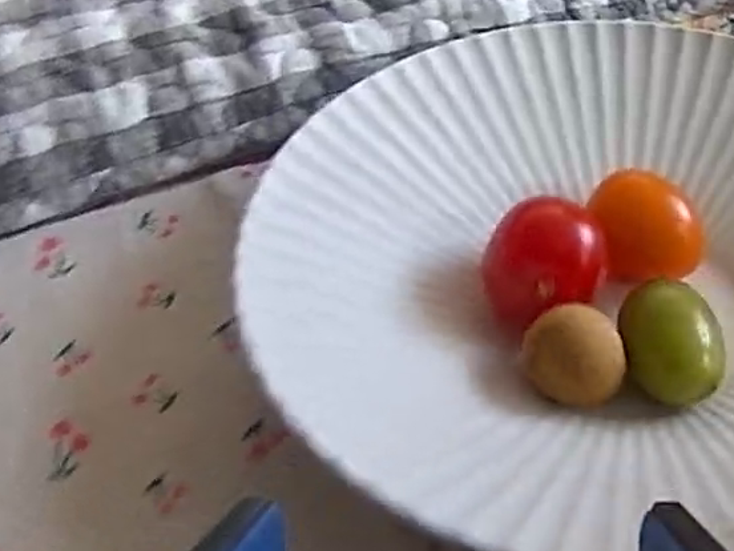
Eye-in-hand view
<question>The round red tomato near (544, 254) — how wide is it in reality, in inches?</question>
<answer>About 1.4 in, judging by the image.</answer>
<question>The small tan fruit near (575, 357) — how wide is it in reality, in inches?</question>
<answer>About 1.1 in, judging by the image.</answer>
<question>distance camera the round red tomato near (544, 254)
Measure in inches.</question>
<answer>Its depth is about 10.3 in.</answer>
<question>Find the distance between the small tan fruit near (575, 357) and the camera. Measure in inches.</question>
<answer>Roughly 9.7 in from the viewpoint.</answer>
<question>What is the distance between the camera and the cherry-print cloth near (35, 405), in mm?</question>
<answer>It's about 267 mm away.</answer>
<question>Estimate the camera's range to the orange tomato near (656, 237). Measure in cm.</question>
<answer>Looks like 27.6 cm.</answer>
